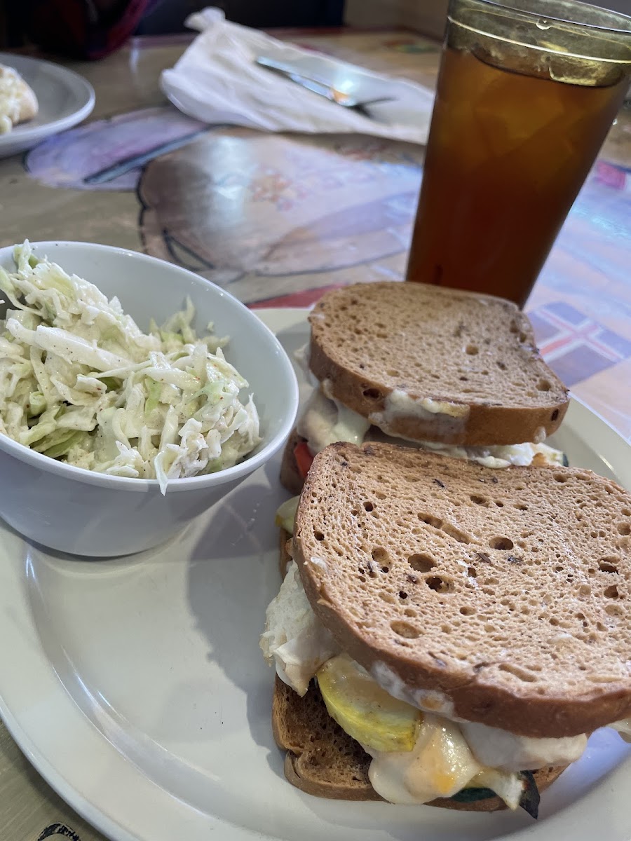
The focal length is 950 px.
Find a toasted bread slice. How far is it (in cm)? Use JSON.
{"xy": [342, 755], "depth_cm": 28.7}
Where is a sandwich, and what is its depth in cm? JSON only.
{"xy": [424, 378], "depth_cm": 37.8}
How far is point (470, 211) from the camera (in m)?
0.434
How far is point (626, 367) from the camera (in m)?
0.477
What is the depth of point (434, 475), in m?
0.352
